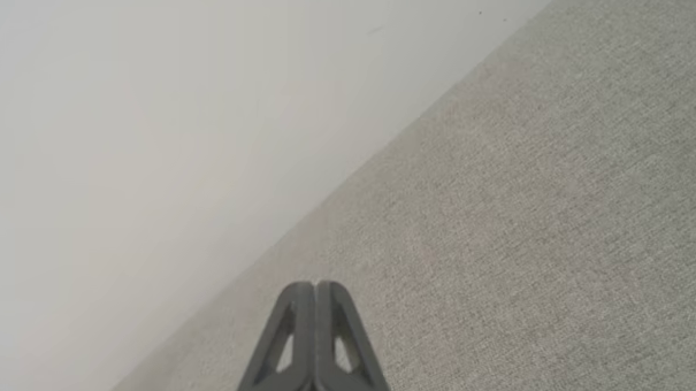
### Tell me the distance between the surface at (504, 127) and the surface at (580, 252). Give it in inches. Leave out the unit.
4.3

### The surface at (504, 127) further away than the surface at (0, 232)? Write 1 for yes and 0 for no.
0

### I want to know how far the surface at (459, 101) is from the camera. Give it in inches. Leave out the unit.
15.4

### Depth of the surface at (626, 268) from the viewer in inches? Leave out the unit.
8.4

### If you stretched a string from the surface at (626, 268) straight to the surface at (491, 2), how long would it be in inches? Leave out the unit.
17.3

